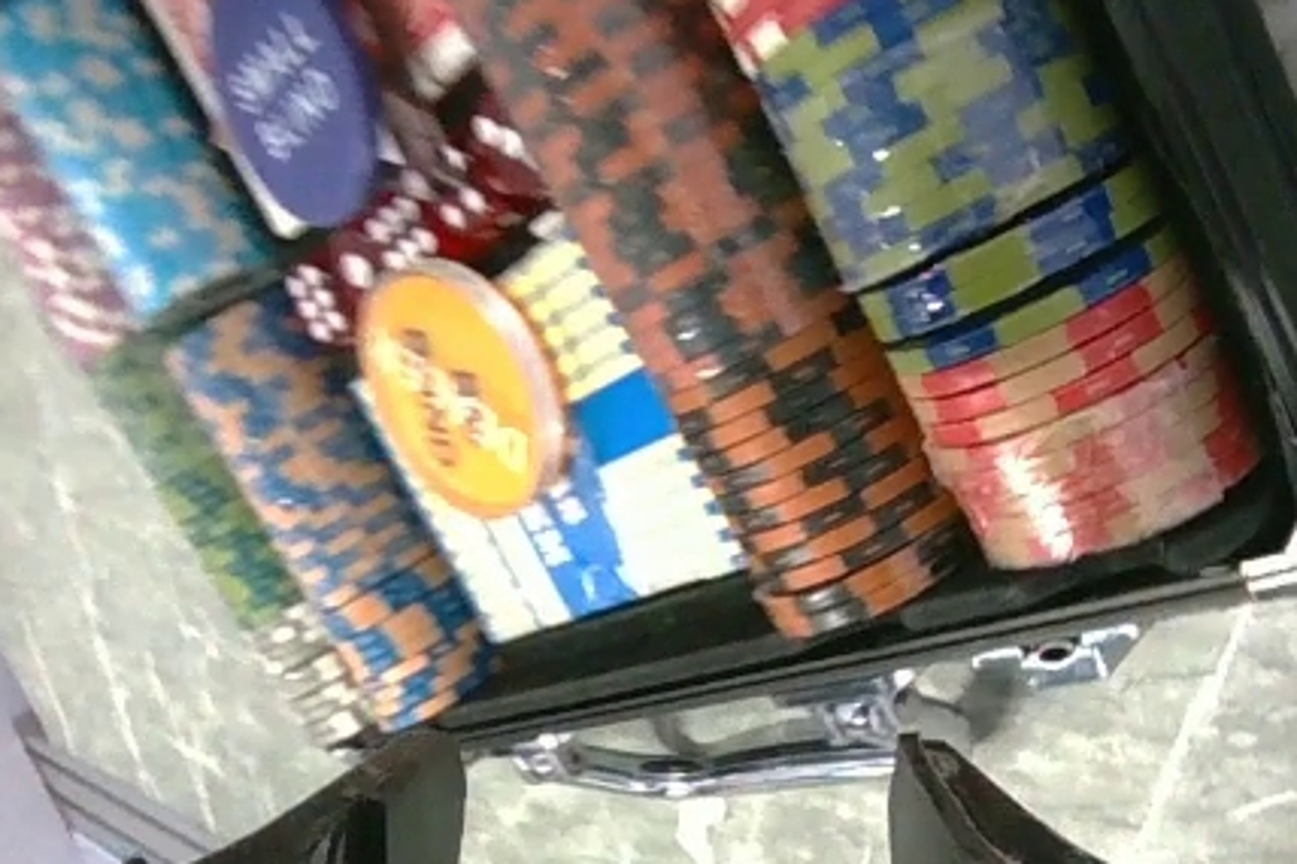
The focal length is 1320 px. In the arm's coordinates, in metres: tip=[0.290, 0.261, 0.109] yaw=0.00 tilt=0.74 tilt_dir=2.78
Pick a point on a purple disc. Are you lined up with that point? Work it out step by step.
Purple disc: at (289, 59)
Where the gripper would land if lowered vertically: (959, 543)
Gap right in the image ≈ -0.138 m
Gap up in the image ≈ 0.045 m
Image right, in the arm's axes = (cos(yaw), sin(yaw)) = (cos(0.00), sin(0.00)) = (1.000, 0.000)
Image up, in the arm's axes = (-sin(yaw), cos(yaw)) = (0.000, 1.000)
Move = gap right × image right + gap up × image up = -0.138 × (1.000, 0.000) + 0.045 × (0.000, 1.000) = (-0.138, 0.045) m
Target = tip + move = (0.290, 0.261) + (-0.138, 0.045) = (0.152, 0.306) m
Length of the move = √((-0.138)² + 0.045²) = 0.145 m
Lined up (within 0.02 m)? 0.145 ≥ 0.02, so no
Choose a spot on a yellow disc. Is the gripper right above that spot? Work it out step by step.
Yellow disc: at (459, 362)
Where the gripper would land if lowered vertically: (959, 543)
Gap right in the image ≈ -0.104 m
Gap up in the image ≈ -0.003 m
Image right, in the arm's axes = (cos(yaw), sin(yaw)) = (cos(0.00), sin(0.00)) = (1.000, 0.000)
Image up, in the arm's axes = (-sin(yaw), cos(yaw)) = (0.000, 1.000)
Move = gap right × image right + gap up × image up = -0.104 × (1.000, 0.000) + (-0.003) × (0.000, 1.000) = (-0.104, -0.003) m
Target = tip + move = (0.290, 0.261) + (-0.104, -0.003) = (0.186, 0.258) m
Length of the move = √((-0.104)² + (-0.003)²) = 0.104 m
Lined up (within 0.02 m)? 0.104 ≥ 0.02, so no
